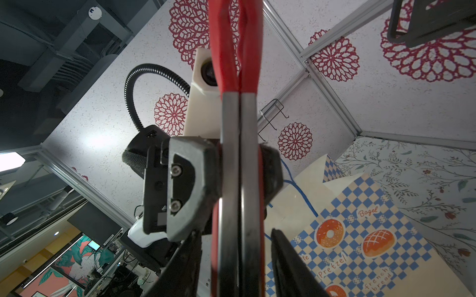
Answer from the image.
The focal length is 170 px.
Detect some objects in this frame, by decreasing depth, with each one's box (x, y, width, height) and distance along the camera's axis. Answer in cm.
1. black monitor: [68, 202, 53, 45], 80.2 cm
2. metal hook rack: [257, 99, 32, 43], 72.9 cm

